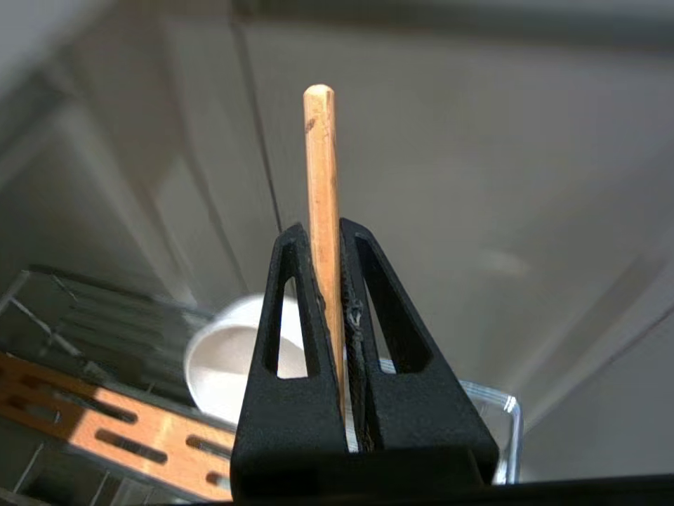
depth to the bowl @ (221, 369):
15 in
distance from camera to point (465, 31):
10 in
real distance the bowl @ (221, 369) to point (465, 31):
12 in
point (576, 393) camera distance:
20 in
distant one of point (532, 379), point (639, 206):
point (532, 379)
